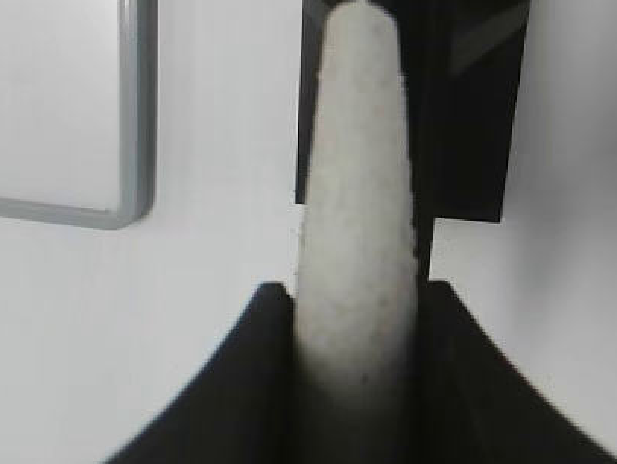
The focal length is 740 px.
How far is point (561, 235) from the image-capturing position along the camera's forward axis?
0.907 ft

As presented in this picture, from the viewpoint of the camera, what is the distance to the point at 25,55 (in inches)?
10.81

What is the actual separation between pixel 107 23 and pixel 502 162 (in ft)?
0.487

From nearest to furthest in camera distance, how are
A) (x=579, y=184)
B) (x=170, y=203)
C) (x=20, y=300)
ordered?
1. (x=579, y=184)
2. (x=170, y=203)
3. (x=20, y=300)

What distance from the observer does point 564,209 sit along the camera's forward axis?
0.272 meters

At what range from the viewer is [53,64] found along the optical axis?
27.4cm

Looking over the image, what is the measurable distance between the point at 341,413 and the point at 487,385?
0.018 meters

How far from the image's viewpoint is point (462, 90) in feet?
0.838

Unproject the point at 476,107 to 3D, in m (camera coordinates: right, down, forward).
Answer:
(0.059, -0.044, 0.257)

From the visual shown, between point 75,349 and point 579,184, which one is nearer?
point 579,184

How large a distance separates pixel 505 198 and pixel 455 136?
0.033 meters

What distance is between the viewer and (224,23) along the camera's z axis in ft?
0.868

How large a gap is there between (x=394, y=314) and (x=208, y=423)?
2.8 cm

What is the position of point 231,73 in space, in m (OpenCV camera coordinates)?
(-0.028, -0.058, 0.272)

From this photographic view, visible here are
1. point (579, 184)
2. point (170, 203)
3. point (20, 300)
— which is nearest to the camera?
point (579, 184)

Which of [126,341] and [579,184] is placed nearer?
[579,184]

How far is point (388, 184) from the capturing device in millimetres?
100

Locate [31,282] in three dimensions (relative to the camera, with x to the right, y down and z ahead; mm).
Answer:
(-113, 20, 319)

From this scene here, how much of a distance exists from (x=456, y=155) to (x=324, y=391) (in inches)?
7.29

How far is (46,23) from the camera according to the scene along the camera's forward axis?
0.268m

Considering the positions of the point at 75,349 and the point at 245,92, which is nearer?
the point at 245,92

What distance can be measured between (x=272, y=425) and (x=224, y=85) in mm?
199

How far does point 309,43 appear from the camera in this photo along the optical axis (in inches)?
10.15
